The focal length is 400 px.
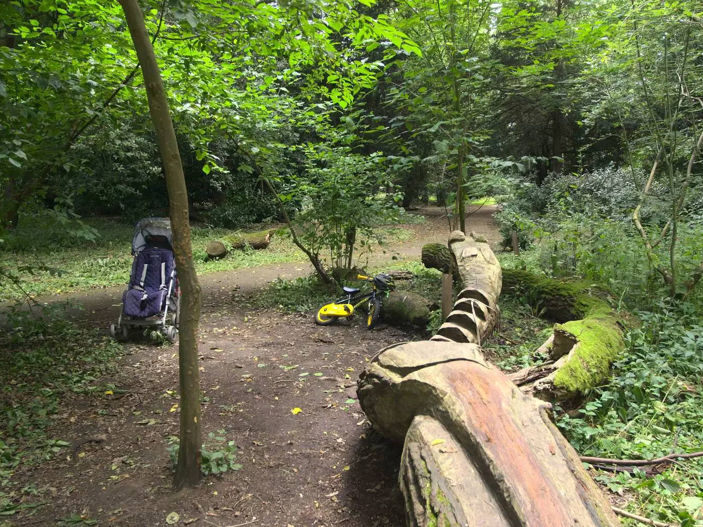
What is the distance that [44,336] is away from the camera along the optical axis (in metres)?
5.26

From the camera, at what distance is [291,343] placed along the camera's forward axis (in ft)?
18.2

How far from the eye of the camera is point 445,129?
638cm

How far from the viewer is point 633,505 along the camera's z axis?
213 cm

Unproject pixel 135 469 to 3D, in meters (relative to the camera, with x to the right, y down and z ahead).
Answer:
(-1.49, 1.43, 2.91)

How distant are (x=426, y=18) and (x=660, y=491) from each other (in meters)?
5.70

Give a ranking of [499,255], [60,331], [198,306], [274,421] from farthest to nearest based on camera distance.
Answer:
1. [499,255]
2. [60,331]
3. [274,421]
4. [198,306]

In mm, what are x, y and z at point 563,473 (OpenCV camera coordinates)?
(947, 936, 1747)

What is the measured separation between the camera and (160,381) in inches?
174

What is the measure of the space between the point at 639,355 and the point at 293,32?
4460 millimetres

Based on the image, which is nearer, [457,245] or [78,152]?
[457,245]

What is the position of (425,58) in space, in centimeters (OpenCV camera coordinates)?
(107, -296, 577)

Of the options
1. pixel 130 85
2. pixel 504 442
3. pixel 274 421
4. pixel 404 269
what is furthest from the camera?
pixel 404 269

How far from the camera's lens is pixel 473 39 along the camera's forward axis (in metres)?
5.82

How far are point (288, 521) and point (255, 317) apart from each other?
4.54 meters

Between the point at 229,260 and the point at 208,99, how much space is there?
6.96 meters

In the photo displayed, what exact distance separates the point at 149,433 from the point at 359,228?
206 inches

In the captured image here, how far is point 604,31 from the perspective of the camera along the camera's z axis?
4.63 meters

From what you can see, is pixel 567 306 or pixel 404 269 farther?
pixel 404 269

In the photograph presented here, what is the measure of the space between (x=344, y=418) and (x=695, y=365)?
3.07 metres

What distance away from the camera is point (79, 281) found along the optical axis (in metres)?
9.24

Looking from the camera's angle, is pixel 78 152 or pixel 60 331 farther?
pixel 78 152

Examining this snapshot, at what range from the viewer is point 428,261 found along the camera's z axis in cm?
813
